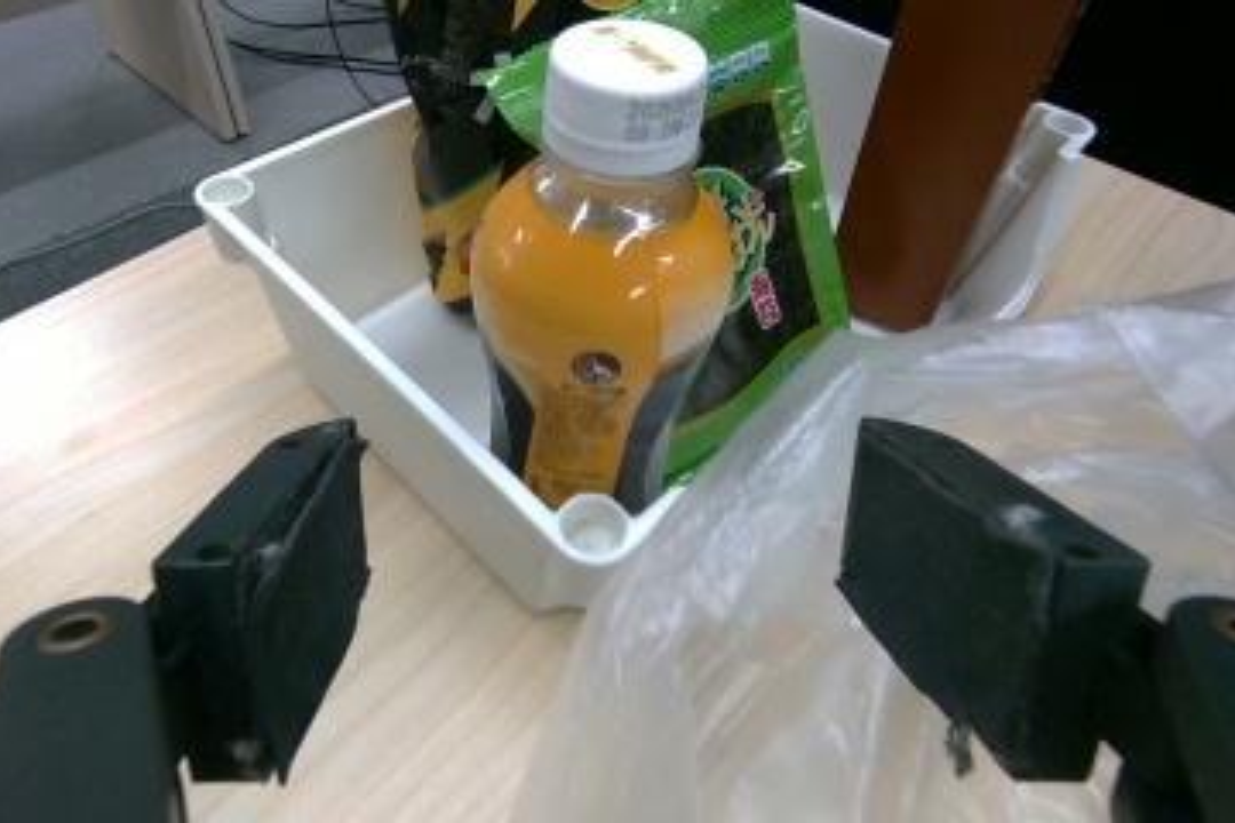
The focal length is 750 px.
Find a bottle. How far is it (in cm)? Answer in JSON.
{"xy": [598, 306], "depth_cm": 15.0}
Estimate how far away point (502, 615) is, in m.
0.243
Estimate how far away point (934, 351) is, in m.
0.174
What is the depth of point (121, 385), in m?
0.298
